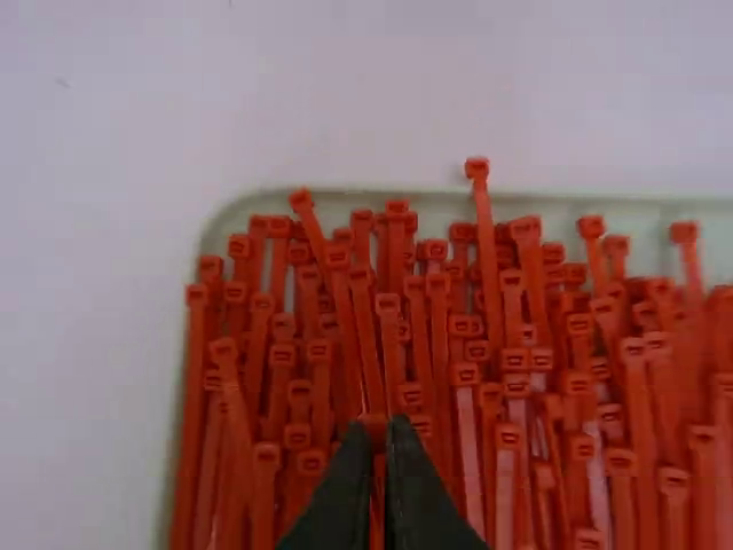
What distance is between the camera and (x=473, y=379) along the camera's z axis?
0.503 ft

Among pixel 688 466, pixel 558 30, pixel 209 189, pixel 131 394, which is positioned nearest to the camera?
pixel 688 466

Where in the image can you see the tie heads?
(458,332)

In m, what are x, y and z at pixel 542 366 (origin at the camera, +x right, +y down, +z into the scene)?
(0.059, 0.031, 0.159)

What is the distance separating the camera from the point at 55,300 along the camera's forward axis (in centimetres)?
18.6

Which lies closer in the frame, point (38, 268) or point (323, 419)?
point (323, 419)

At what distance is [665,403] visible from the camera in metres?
0.154

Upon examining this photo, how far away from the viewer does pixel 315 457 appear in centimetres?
15.1

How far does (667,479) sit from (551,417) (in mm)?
44

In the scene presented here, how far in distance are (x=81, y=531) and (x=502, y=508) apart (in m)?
0.151

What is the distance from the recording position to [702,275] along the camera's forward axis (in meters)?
0.176

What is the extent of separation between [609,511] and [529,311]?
7.2 cm

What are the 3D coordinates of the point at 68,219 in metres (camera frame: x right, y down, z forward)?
(-0.136, -0.026, 0.196)

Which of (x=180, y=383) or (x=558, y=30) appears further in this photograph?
(x=558, y=30)

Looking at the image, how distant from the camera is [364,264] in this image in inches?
6.97

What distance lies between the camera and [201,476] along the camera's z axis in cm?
16.0

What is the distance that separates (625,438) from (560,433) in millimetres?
23

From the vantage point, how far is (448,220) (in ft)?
0.616
